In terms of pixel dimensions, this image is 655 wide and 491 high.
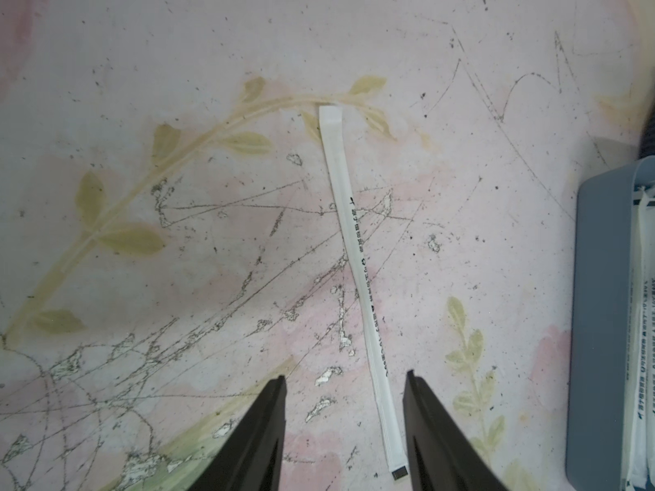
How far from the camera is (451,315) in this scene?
0.648ft

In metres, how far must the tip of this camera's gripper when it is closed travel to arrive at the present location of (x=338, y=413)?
0.098

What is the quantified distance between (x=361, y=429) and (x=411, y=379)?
4.57 inches

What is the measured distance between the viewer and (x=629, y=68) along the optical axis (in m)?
0.242

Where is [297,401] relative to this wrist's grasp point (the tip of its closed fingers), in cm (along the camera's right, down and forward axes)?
(-2.5, 4.1, 7.8)

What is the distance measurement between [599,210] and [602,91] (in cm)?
11.5

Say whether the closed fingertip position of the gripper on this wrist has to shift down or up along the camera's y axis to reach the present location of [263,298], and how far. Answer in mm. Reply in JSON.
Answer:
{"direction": "up", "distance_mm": 19}

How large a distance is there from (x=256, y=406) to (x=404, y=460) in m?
0.162

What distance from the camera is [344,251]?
0.590ft

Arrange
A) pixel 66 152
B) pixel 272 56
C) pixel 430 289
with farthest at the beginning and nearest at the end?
1. pixel 430 289
2. pixel 272 56
3. pixel 66 152

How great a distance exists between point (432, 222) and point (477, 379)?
116 mm

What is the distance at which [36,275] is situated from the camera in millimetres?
146

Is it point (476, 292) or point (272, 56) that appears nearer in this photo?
point (272, 56)

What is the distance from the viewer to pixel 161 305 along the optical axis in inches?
6.20

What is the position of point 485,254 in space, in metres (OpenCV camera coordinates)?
(0.123, 0.006, 0.204)

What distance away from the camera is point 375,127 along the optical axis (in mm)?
185

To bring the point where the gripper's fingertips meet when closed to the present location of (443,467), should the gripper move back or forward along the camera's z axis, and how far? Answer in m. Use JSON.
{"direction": "back", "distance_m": 0.032}

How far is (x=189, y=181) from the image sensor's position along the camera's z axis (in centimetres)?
16.1

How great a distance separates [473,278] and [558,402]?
5.19 inches

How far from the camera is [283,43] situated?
172 millimetres

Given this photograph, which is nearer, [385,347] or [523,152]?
[385,347]

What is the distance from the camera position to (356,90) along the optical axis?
0.182 metres

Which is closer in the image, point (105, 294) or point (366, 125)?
point (105, 294)

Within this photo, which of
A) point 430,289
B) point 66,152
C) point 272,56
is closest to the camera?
point 66,152

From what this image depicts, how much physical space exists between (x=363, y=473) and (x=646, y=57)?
437mm

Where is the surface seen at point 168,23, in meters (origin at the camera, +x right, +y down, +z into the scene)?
(-0.089, -0.117, 0.158)

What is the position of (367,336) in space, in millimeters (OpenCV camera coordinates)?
(27, 57, 183)
